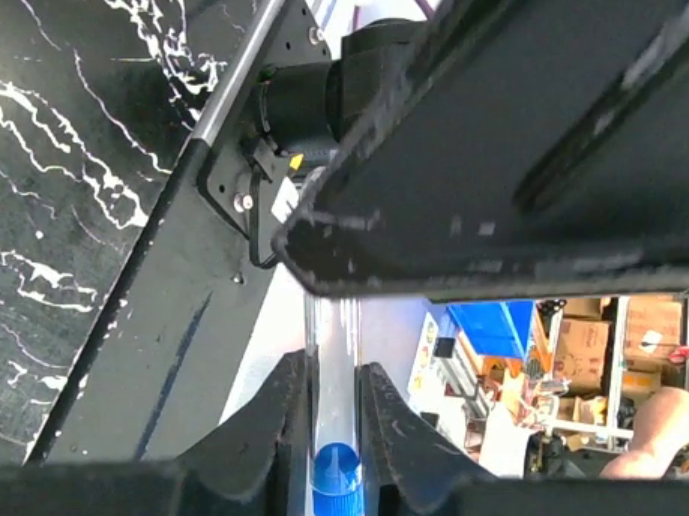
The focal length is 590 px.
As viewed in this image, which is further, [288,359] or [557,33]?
[288,359]

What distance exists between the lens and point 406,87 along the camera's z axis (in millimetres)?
78

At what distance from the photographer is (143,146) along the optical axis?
0.353 meters

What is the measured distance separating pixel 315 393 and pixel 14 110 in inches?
9.39

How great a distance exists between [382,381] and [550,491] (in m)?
0.088

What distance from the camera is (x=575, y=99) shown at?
0.229 ft

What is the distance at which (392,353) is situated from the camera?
677mm

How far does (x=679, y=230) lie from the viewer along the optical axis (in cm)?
6.6

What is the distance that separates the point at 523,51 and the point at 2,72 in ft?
0.921

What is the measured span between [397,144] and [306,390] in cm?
6.2

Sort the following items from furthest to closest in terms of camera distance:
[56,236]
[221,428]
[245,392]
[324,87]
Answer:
1. [245,392]
2. [324,87]
3. [56,236]
4. [221,428]

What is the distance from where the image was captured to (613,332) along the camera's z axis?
3450mm

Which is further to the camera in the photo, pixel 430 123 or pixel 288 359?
pixel 288 359

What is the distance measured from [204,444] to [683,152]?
74 mm

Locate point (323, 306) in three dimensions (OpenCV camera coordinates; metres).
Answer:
(-0.004, 0.010, 0.123)

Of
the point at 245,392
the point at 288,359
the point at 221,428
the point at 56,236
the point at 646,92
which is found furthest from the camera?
the point at 245,392

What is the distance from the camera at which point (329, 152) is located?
0.439m

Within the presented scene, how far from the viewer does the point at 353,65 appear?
0.379 metres

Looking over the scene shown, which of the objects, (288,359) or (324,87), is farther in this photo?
(324,87)

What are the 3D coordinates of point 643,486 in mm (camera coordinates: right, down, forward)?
(17, 13, 33)

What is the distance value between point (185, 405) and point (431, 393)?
0.488 metres

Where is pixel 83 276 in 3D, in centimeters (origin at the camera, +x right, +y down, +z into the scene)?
(-14.2, 1.0, 31.6)

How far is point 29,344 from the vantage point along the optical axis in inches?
11.37
